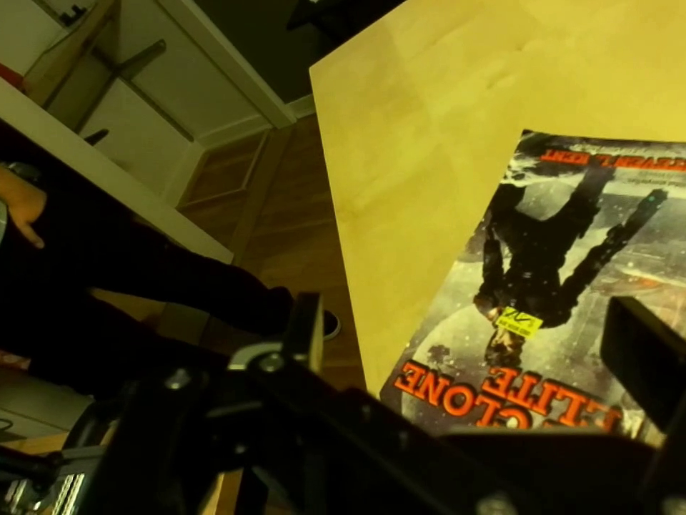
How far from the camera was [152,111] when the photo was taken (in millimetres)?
2834

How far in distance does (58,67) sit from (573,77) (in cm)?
234.3

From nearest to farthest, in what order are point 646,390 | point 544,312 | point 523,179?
point 646,390 → point 544,312 → point 523,179

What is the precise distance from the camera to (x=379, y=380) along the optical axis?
0.938ft

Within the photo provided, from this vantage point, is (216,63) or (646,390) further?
(216,63)

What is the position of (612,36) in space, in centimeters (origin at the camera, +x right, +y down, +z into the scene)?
(17.4, -14.3, 33.3)

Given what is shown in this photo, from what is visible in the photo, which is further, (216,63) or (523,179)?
(216,63)

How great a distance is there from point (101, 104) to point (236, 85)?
25.94 inches

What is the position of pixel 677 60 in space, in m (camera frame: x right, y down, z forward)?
(0.191, -0.113, 0.293)

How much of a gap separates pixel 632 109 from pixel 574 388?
0.182 metres

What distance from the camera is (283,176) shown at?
8.188 ft

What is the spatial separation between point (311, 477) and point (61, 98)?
2.753 m

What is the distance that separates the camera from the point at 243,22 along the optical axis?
7.707 ft

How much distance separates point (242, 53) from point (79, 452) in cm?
212.5

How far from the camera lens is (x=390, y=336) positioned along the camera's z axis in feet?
0.980

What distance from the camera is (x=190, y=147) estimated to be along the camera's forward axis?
9.856 ft

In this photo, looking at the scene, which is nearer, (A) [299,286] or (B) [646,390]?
(B) [646,390]

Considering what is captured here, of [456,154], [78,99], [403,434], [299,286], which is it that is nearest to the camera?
[403,434]

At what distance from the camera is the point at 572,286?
21.7 cm

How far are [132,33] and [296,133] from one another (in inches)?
34.32

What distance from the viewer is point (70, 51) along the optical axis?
2225 millimetres

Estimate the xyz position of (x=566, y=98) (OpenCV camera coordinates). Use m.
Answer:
(0.141, -0.100, 0.326)

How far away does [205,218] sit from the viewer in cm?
268.9
